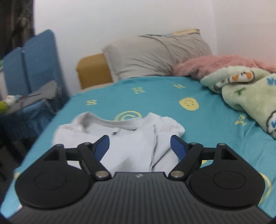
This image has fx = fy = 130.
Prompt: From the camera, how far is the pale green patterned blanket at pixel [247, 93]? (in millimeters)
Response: 268 mm

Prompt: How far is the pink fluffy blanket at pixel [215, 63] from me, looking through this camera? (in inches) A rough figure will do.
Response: 17 in

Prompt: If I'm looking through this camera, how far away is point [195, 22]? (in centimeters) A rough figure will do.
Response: 76 cm

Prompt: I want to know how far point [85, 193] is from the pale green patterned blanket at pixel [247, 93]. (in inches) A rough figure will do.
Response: 16 in

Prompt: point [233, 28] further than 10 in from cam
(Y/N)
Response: Y

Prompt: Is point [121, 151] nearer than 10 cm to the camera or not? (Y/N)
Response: N

